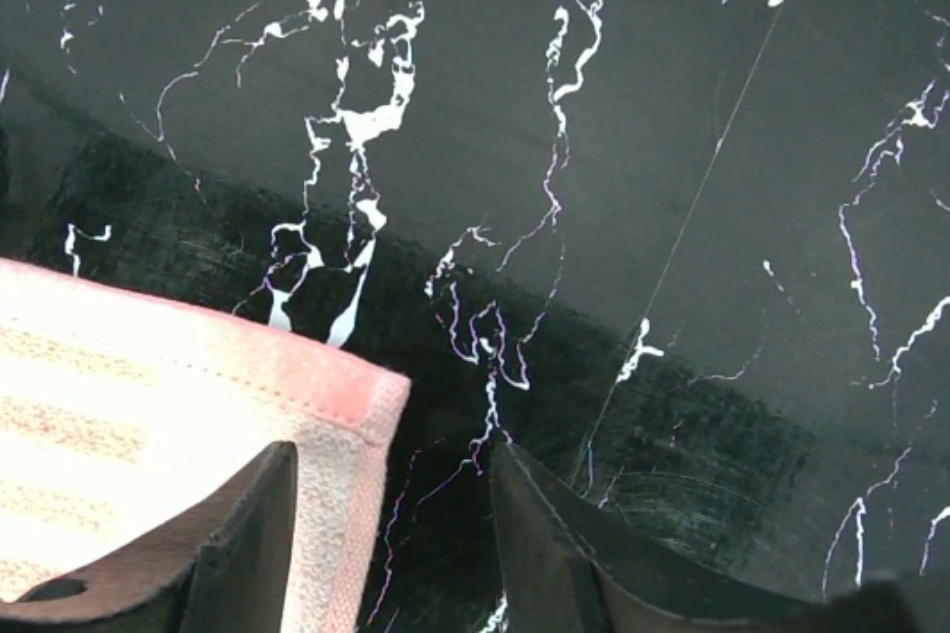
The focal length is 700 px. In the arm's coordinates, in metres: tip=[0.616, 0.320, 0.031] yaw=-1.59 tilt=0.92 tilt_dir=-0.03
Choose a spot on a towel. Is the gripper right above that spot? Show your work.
Towel: pixel (22, 417)
Spot straight below the gripper: (392, 455)
Offset right in the picture ~ -0.084 m
Offset up in the picture ~ 0.008 m
Picture right, in the arm's axes = (cos(yaw), sin(yaw)) = (cos(-1.59), sin(-1.59)) = (-0.019, -1.000)
Picture up, in the arm's axes = (-sin(yaw), cos(yaw)) = (1.000, -0.019)
Move = offset right * picture right + offset up * picture up = -0.084 * (-0.019, -1.000) + 0.008 * (1.000, -0.019) = (0.010, 0.084) m
Goal = tip + move = (0.616, 0.320) + (0.010, 0.084) = (0.626, 0.404) m
Distance to move = sqrt(0.010**2 + 0.084**2) = 0.085 m
Lined up (within 0.02 m)? 0.085 >= 0.02, so no
